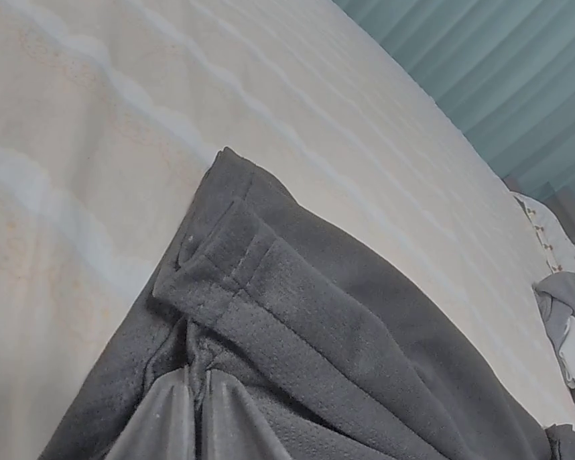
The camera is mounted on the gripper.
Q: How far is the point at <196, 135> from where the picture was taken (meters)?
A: Maybe 0.156 meters.
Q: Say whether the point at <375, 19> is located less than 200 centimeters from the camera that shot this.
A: Yes.
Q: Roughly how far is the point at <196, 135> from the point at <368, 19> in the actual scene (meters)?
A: I get 1.551 meters.
